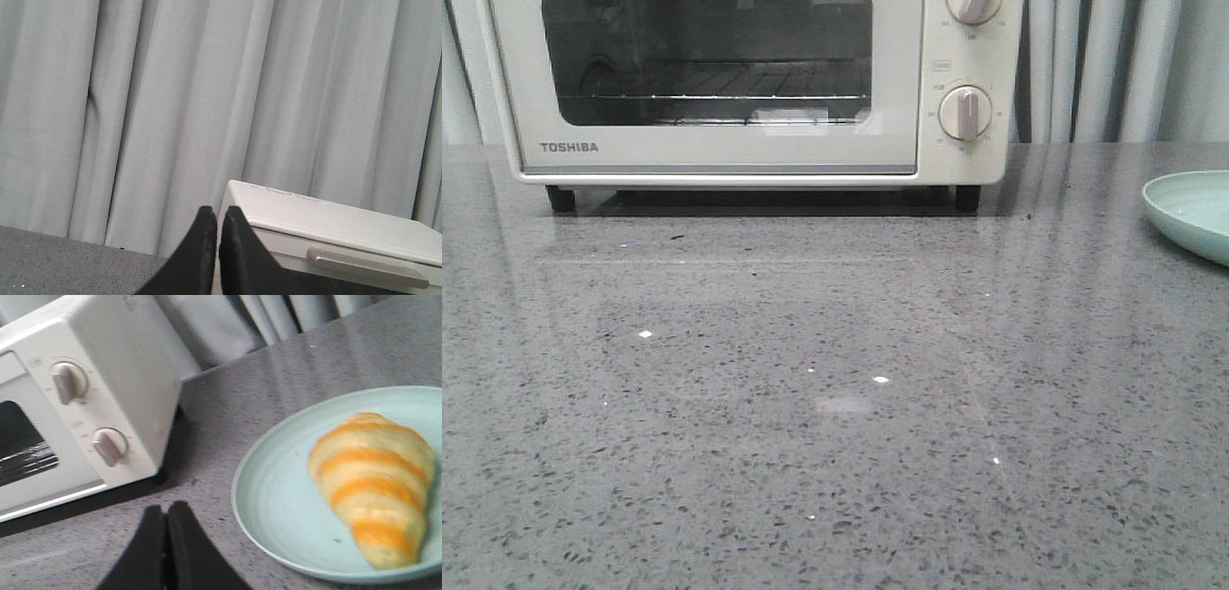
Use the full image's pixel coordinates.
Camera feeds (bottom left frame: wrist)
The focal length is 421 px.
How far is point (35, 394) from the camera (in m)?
0.411
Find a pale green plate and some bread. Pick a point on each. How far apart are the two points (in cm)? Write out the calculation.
Pale green plate: pixel (277, 507), depth ~ 34.6 cm
Bread: pixel (373, 480), depth ~ 27.4 cm
Gap across the image ~ 5.4 cm
Depth gap = 34.6 - 27.4 = 7.2 cm
Total distance = sqrt(gap across the image**2 + depth gap**2) = sqrt(5.4**2 + 7.2**2) = 9.0 cm
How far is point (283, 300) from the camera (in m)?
0.642
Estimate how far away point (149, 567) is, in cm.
8.1
